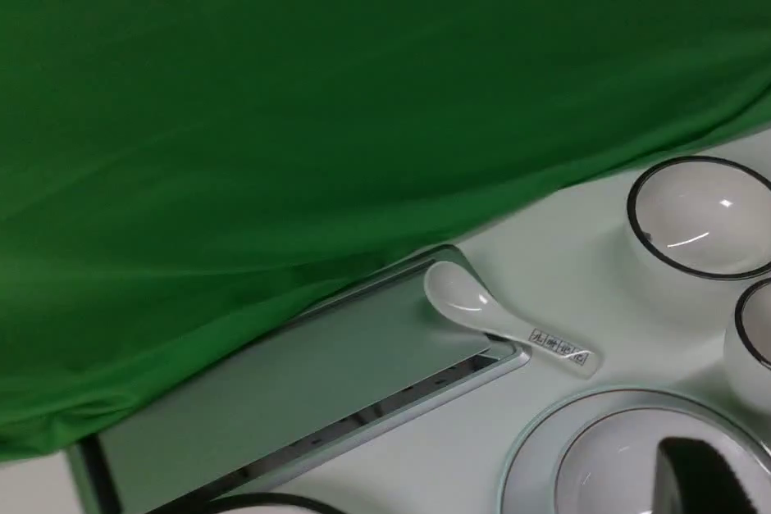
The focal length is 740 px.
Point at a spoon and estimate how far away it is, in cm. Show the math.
Position in the image: (460, 297)
Endpoints: (426, 274), (588, 377)
Size in the image = √((588 - 426)² + (377 - 274)²) = 192 px
Actual size ≈ 12.7 cm
Distance from the camera = focal length × actual size / size in the image = 740 × 12.7 / 192 = 48.9 cm
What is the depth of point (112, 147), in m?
0.36
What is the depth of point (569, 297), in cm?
52.3
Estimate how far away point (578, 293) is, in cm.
52.6
